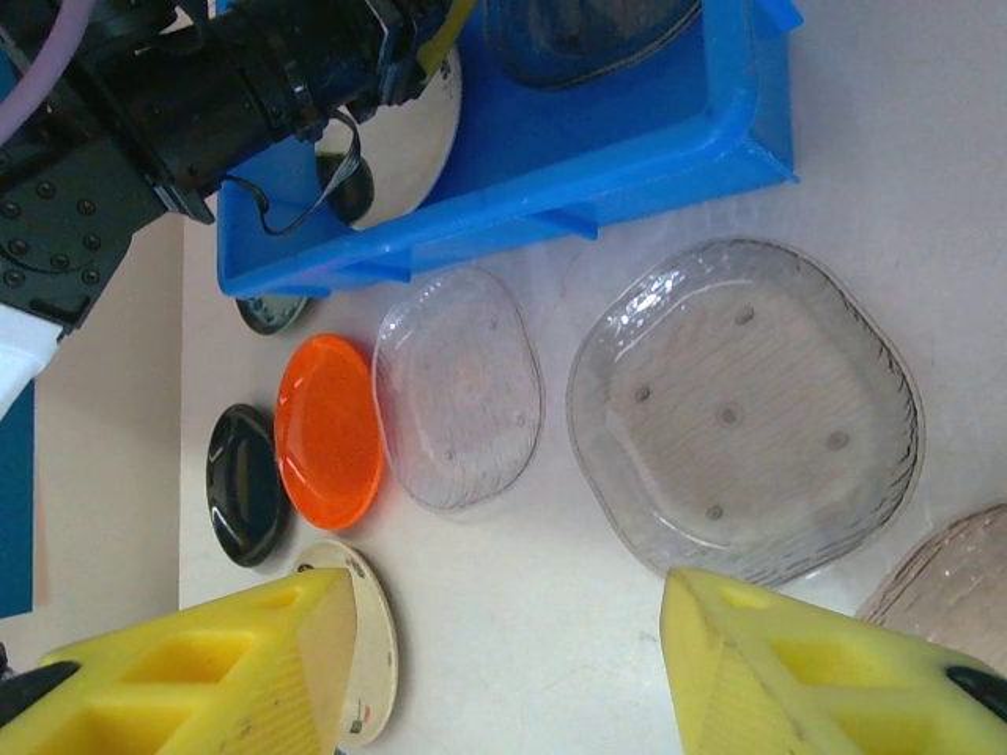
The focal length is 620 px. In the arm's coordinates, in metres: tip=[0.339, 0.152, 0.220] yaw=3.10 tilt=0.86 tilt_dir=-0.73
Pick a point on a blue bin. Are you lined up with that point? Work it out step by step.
Blue bin: at (686, 126)
Going straight down, the gripper lands at: (849, 477)
Error right in the image ≈ -0.021 m
Error up in the image ≈ 0.115 m
Image right, in the arm's axes = (cos(yaw), sin(yaw)) = (cos(3.10), sin(3.10)) = (-0.999, 0.042)
Image up, in the arm's axes = (-sin(yaw), cos(yaw)) = (-0.042, -0.999)
Move = error right × image right + error up × image up = -0.021 × (-0.999, 0.042) + 0.115 × (-0.042, -0.999) = (0.016, -0.116) m
Goal = tip + move = (0.339, 0.152) + (0.016, -0.116) = (0.355, 0.036) m
Length of the move = √(0.016² + (-0.116)²) = 0.117 m
Lined up (within 0.02 m)? 0.117 ≥ 0.02, so no
